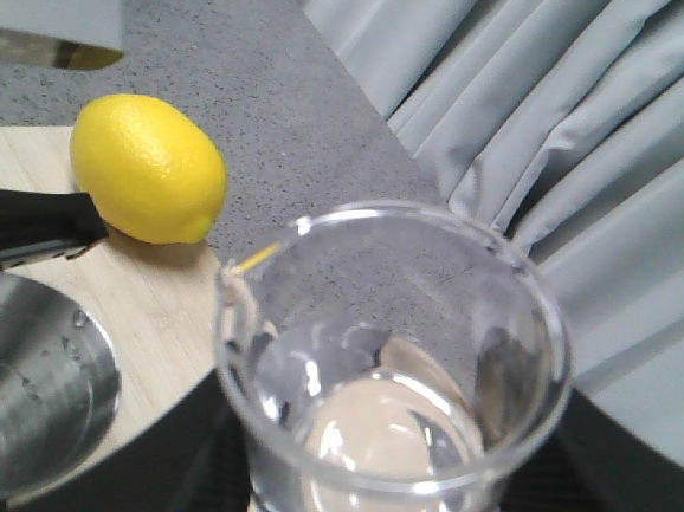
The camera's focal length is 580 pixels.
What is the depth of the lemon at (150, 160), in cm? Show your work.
Actual size ≈ 6.6 cm
Edge pixels: (113, 227), (179, 111)
Size in pixels = √((179 − 113)² + (227 − 111)²) = 133 px
Distance from the camera = focal length × actual size / size in pixels = 580 × 6.6 / 133 = 28.8 cm
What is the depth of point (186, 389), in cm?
27.4
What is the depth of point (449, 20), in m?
0.611
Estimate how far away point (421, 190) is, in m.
0.606
